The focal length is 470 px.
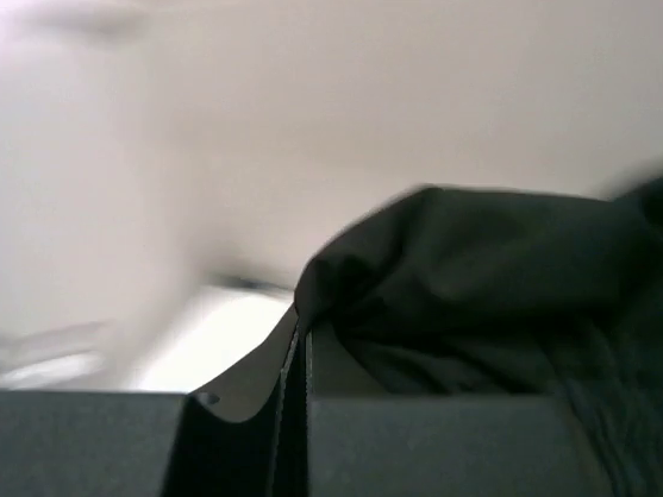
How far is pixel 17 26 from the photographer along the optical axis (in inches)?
23.14

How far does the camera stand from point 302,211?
770mm

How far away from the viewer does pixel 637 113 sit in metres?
0.40

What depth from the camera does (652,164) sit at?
41.6cm

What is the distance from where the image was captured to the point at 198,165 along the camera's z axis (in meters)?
0.86

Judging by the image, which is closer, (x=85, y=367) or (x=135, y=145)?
(x=85, y=367)

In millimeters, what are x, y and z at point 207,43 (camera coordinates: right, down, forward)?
(-166, -276, 629)

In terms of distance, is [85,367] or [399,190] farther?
[399,190]

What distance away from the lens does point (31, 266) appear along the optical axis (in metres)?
0.67

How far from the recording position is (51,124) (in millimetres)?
653

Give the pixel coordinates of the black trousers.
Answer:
(505, 290)

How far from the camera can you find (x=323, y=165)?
26.21 inches

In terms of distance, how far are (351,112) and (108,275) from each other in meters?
0.50

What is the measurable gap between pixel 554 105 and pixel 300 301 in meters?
0.39

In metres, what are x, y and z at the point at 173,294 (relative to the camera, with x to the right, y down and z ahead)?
(-0.310, 0.090, 0.905)

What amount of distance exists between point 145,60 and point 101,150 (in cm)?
15.8

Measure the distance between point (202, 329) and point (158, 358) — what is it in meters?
0.10
